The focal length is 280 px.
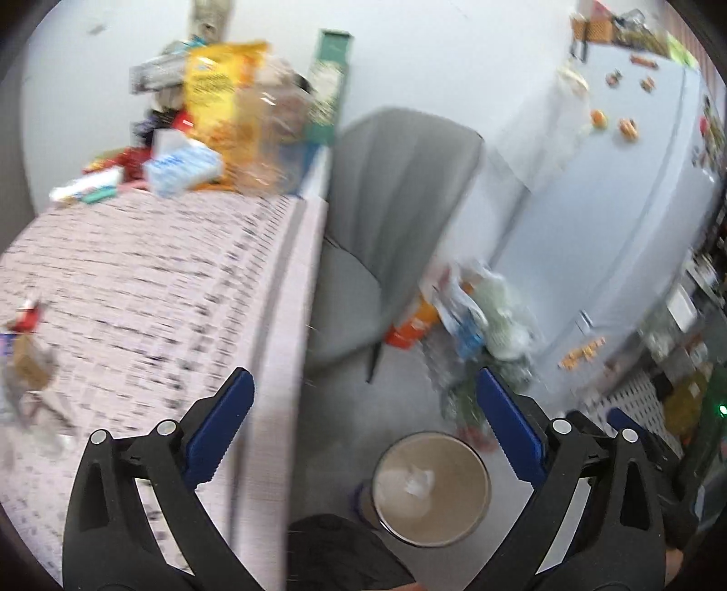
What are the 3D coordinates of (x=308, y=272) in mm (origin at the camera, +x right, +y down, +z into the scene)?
(-59, -21, 300)

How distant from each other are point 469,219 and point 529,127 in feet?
1.410

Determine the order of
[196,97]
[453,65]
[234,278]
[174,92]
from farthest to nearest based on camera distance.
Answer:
[453,65], [174,92], [196,97], [234,278]

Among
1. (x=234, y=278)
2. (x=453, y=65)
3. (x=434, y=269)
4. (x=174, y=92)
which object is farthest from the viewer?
(x=434, y=269)

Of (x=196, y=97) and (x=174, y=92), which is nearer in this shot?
(x=196, y=97)

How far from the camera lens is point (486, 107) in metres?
0.696

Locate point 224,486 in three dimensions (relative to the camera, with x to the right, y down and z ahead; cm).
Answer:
(-8.8, 12.5, 13.0)

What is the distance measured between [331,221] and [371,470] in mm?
808

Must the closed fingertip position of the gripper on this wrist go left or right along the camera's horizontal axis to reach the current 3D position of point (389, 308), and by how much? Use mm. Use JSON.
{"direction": "right", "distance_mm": 61}

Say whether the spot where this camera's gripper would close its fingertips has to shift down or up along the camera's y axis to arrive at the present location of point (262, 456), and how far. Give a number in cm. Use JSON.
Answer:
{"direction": "down", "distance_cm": 7.5}

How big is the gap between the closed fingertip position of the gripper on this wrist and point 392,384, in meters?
0.970

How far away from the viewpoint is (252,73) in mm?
417

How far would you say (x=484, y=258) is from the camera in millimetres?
1111

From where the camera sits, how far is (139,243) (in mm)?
276

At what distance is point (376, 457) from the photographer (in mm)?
814

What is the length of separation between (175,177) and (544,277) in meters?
1.033

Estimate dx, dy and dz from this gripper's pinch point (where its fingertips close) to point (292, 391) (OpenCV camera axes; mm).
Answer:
(-53, 41, 66)

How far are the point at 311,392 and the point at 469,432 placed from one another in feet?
1.893

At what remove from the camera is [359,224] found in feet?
2.623

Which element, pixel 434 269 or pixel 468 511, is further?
pixel 434 269

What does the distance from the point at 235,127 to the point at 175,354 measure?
1.131 ft

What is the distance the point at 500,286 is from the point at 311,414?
30.43 inches

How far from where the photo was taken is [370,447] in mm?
837

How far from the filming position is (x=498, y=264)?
105.8 centimetres

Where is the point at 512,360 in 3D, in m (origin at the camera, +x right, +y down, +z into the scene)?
(0.475, 0.218, 0.777)

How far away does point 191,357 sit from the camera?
0.192 metres
